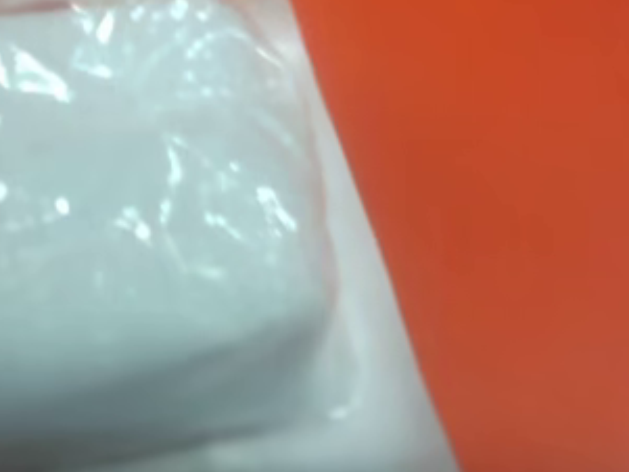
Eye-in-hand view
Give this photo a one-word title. Packet
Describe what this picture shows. A blurry close-up shows a pale, padded-looking item in shiny clear plastic on a white surface, next to a plain orange-red area.
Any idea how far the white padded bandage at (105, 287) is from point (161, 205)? 1.1 cm.
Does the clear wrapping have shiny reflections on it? Yes, several bright ones.
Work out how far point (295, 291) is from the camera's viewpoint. 13.8 cm.
